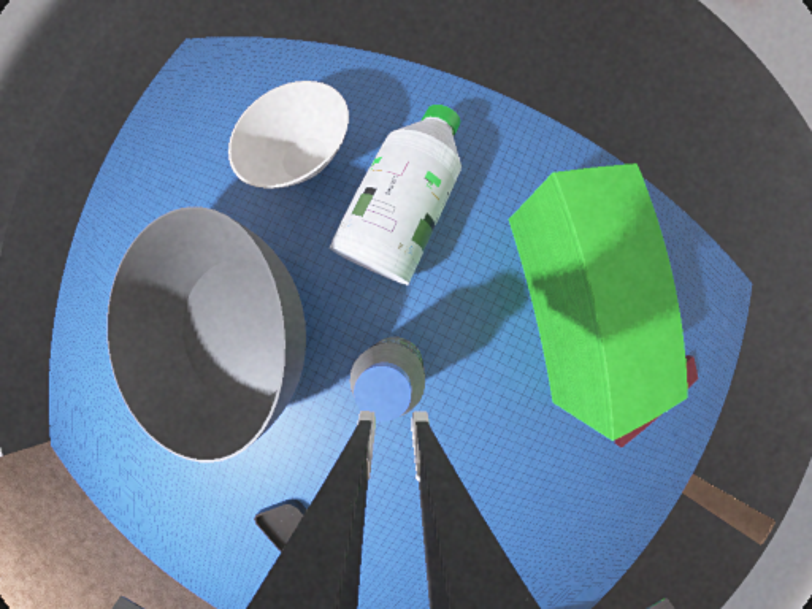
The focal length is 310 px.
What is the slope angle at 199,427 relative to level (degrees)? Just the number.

76

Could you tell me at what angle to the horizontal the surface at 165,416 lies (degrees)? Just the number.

83

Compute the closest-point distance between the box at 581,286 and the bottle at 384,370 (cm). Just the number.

10.2

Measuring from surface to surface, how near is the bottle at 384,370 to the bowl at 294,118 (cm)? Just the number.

12.9

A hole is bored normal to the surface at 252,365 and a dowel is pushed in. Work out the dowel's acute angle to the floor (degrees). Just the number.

90

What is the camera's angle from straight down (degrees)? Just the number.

3

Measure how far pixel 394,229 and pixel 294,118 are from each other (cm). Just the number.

16.1

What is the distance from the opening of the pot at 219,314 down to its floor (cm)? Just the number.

8.3

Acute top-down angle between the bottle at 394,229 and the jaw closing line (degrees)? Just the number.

67

